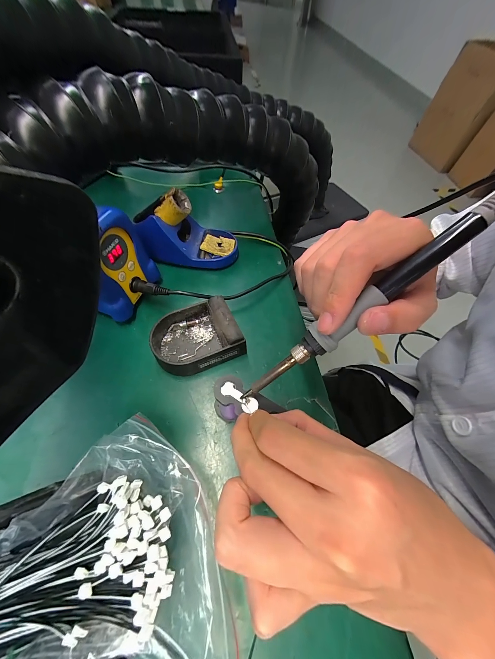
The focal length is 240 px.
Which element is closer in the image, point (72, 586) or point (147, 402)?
point (72, 586)

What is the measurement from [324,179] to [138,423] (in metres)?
0.95

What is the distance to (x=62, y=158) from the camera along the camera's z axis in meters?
0.23

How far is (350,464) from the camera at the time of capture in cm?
10.1

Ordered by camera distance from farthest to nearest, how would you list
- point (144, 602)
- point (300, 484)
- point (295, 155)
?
point (295, 155) > point (144, 602) > point (300, 484)

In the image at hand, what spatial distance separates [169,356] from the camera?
283 mm

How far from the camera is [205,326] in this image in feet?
1.00

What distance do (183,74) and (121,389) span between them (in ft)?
1.82

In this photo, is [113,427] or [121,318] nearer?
[113,427]

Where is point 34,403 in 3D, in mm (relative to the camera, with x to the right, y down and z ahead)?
(-155, 54, 173)

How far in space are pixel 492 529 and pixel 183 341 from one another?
400mm

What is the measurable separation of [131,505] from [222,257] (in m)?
0.31

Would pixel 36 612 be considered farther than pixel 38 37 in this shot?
No

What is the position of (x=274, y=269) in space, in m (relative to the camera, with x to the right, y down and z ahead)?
(0.042, -0.094, 0.372)

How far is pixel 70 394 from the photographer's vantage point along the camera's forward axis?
0.25m

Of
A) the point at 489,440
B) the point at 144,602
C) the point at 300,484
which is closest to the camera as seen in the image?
the point at 300,484

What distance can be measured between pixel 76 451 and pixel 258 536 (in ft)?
0.71

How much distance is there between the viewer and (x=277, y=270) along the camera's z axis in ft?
1.21

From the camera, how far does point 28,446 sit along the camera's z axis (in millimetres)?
232

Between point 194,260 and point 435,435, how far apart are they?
40.4 cm

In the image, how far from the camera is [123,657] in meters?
0.13

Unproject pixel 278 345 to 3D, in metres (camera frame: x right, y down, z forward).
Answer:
(0.040, 0.020, 0.303)

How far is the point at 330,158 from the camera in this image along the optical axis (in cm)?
77.1
